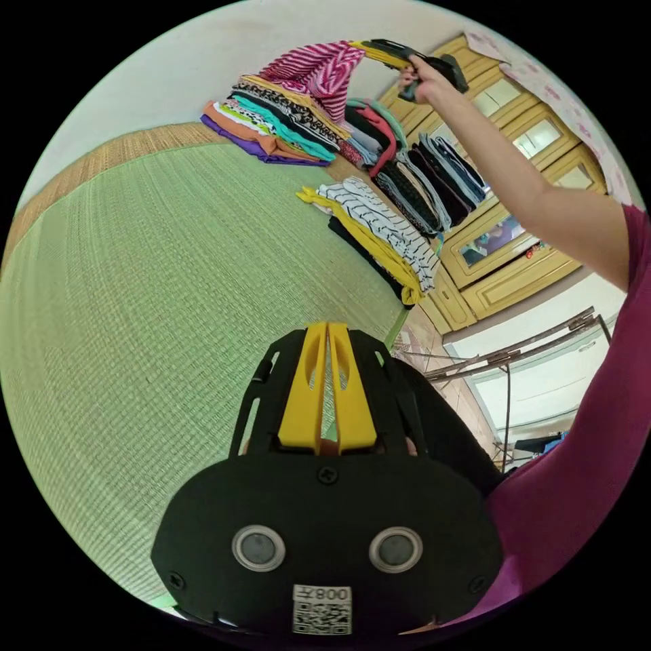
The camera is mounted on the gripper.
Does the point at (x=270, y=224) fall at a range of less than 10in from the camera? no
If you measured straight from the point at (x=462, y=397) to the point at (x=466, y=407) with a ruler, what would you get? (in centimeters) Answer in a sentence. In the real scene, the point at (x=462, y=397) and the point at (x=466, y=407) are separated by 22.5cm, point to point.
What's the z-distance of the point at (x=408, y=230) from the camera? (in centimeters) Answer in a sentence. In camera coordinates, the point at (x=408, y=230) has a depth of 65.6cm.
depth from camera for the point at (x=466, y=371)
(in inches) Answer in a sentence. The z-distance from the camera to the point at (x=466, y=371) is 51.7in.
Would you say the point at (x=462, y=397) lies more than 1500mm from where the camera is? yes
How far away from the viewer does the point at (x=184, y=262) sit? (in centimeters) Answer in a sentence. Relative to the camera, the point at (x=184, y=262) sits at a depth of 30.5cm.
